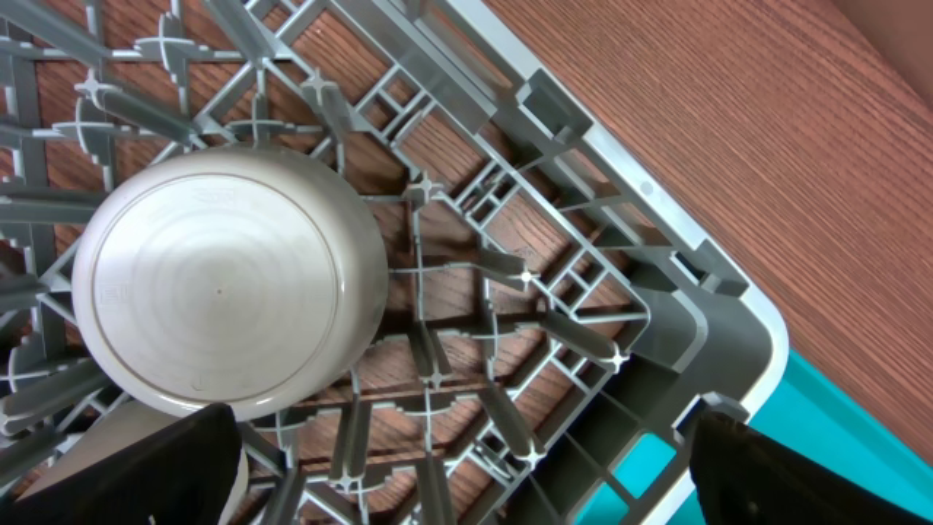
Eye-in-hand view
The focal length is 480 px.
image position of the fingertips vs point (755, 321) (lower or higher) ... lower
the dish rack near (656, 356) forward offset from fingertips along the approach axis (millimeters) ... 142
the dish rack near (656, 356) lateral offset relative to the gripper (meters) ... right 0.105
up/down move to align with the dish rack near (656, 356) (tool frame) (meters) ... down 0.089
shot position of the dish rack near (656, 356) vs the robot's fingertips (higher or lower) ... higher
